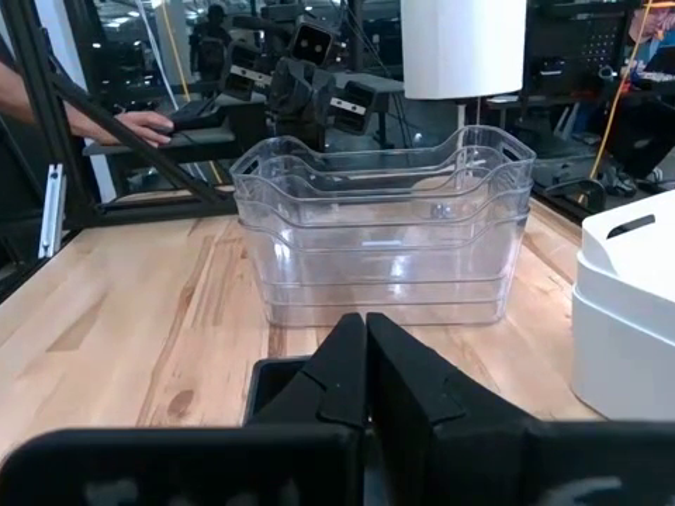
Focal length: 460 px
camera depth of point (123,69): 3606 mm
nearer the camera, point (442,24) or point (656,226): point (656,226)
depth difference (point (137,63) farther than point (0,360)): 3190 mm
depth of point (196,229): 705 mm
